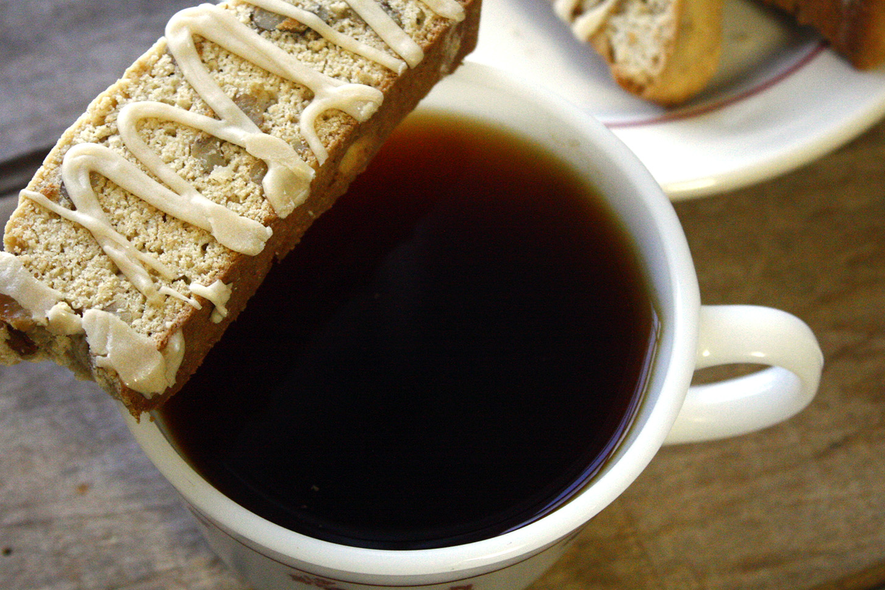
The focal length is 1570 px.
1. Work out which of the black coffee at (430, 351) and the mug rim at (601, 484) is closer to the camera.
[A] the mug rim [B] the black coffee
[A]
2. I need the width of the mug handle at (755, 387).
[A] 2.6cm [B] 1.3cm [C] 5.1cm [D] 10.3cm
[A]
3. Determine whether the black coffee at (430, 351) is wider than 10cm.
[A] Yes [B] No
[B]
